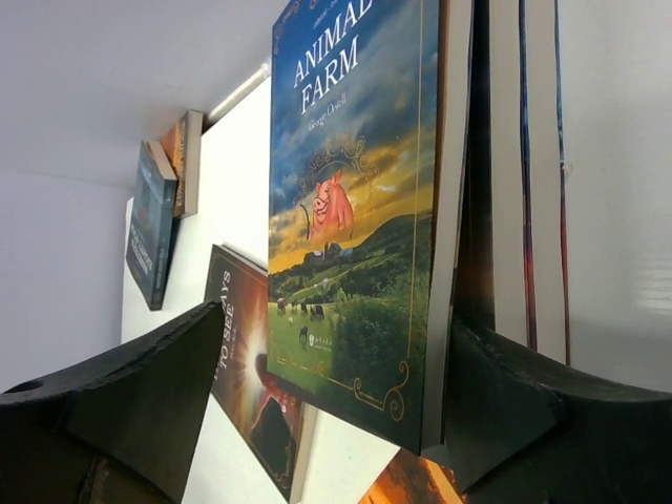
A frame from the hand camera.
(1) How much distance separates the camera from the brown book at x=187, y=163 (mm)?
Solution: 507 millimeters.
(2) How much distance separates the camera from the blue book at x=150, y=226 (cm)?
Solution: 57.4 centimeters.
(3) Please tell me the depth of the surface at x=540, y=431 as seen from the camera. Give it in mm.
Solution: 64 millimeters.
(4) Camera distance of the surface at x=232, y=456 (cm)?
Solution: 38.9 centimeters.
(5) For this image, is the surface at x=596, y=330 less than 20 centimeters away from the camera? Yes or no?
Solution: Yes.
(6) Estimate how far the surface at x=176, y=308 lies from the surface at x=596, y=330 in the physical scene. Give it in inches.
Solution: 20.0 inches.
